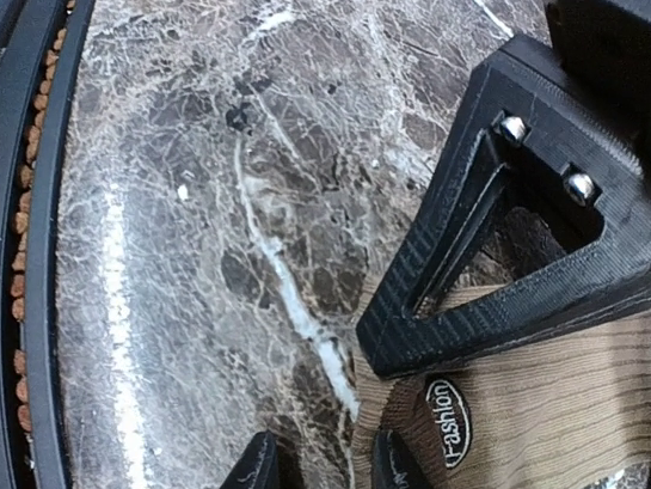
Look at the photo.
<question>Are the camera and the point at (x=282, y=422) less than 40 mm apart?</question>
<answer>no</answer>
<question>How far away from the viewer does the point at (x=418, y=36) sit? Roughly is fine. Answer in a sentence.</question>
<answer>It's 169 mm away.</answer>
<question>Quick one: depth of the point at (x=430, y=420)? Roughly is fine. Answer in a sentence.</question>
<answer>That's 104 mm.</answer>
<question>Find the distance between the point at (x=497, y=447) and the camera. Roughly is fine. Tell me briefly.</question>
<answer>104 mm or so.</answer>
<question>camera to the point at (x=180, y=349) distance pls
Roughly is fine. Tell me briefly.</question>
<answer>Around 103 mm.</answer>
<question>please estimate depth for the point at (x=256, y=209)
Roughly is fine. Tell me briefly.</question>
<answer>122 mm or so.</answer>
